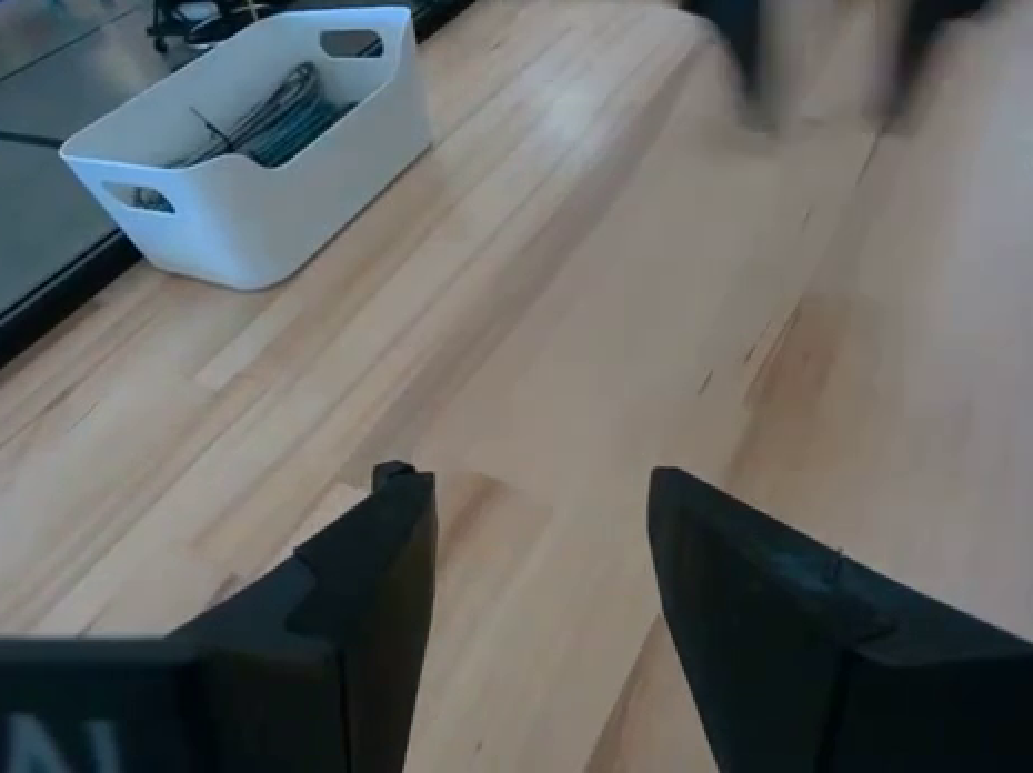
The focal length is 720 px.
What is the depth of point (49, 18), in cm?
406.5
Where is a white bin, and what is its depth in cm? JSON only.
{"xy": [256, 216], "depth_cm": 38.1}
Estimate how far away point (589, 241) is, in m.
0.374
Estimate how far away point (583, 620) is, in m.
0.229
